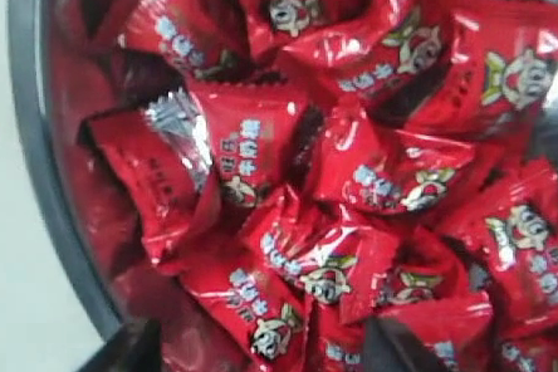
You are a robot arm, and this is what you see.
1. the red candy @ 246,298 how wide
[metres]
About 0.019 m.
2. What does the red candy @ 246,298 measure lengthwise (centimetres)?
About 4.3 cm.
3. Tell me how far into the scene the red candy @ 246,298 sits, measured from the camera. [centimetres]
About 16.1 cm.
